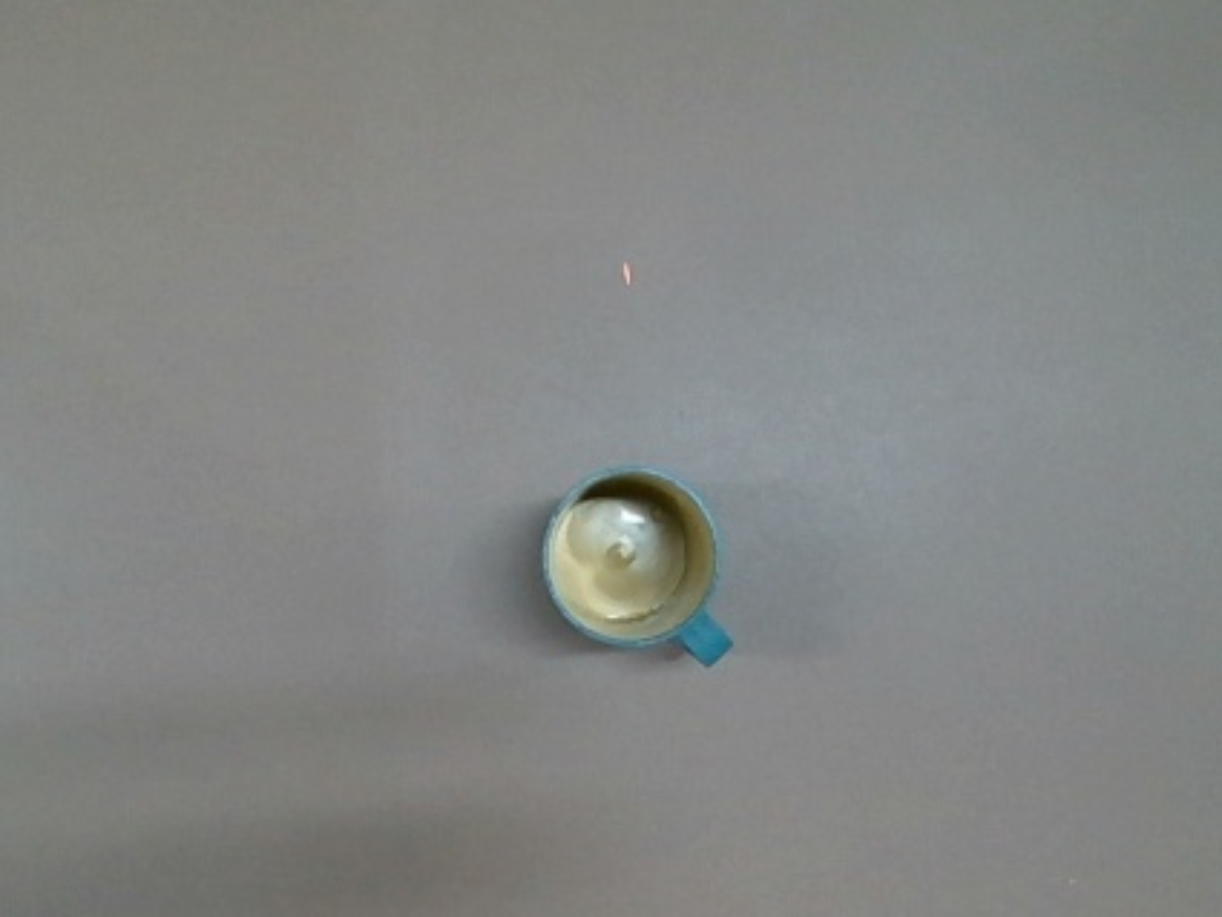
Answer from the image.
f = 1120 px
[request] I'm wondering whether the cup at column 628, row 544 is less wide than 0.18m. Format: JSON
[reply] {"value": true}
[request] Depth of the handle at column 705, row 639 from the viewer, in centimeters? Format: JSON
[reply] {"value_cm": 58}
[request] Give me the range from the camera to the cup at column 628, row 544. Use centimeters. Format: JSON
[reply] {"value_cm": 60}
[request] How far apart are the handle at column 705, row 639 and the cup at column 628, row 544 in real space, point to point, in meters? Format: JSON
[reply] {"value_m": 0.07}
